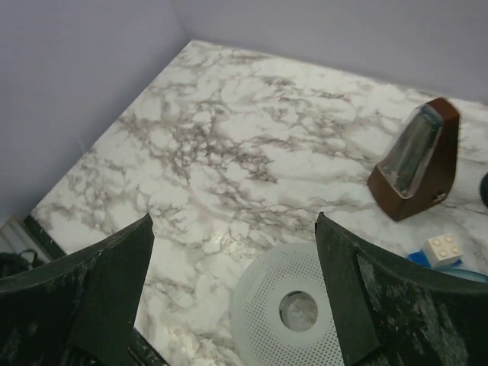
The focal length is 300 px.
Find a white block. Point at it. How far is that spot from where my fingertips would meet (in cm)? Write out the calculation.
Where the fingertips would meet: at (233, 224), depth ≈ 14.9 cm
White block: at (441, 249), depth ≈ 39.6 cm
Ahead = object depth - fingertip depth = 39.6 - 14.9 = 24.7 cm
Right of the fingertips ≈ 26.7 cm
Down from the fingertips ≈ 6.7 cm
Straight-line distance = √(ahead² + right² + down²) = √(24.7² + 26.7² + 6.7²) = 37.0 cm
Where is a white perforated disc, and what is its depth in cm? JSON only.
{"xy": [287, 270], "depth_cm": 45.3}
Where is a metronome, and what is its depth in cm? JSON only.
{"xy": [412, 179], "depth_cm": 42.9}
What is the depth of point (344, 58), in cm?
68.7
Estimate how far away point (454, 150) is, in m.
0.397
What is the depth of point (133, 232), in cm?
12.4
